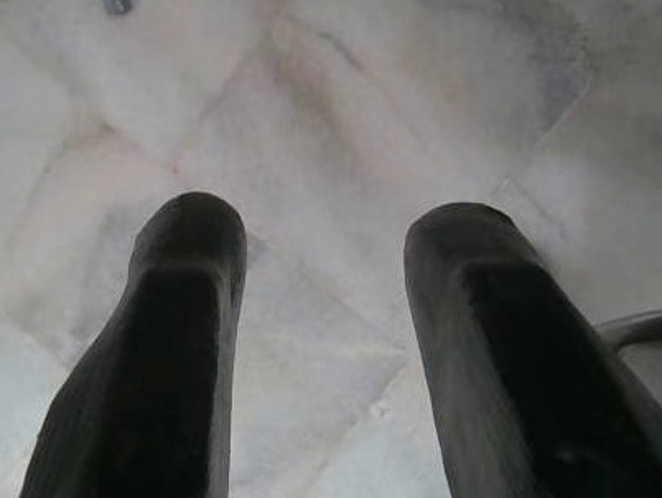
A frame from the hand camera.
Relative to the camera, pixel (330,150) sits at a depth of 62.0 centimetres.
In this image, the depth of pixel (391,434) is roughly 63.7 centimetres.
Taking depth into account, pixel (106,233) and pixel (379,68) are 31.2 centimetres apart.
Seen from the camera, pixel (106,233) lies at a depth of 65.7 centimetres.
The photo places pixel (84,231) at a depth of 66.1 centimetres.
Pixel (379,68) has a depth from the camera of 60.7 centimetres.
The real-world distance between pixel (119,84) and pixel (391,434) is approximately 42.4 centimetres.
